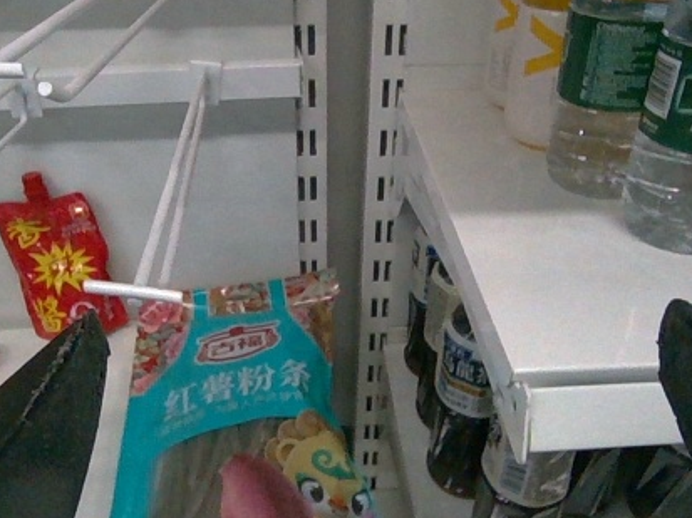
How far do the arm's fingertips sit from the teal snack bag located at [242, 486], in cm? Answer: approx. 41 cm
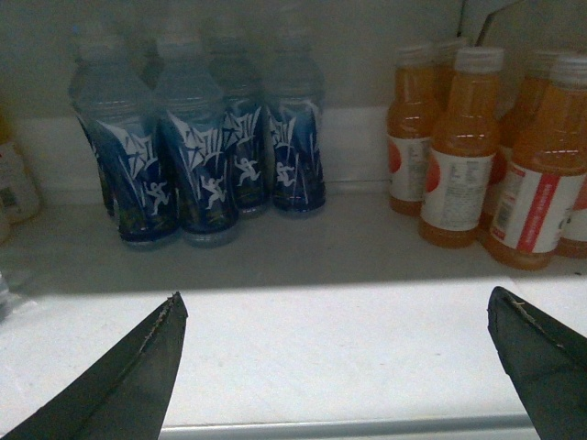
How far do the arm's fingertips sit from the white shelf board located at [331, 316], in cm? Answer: approx. 23 cm
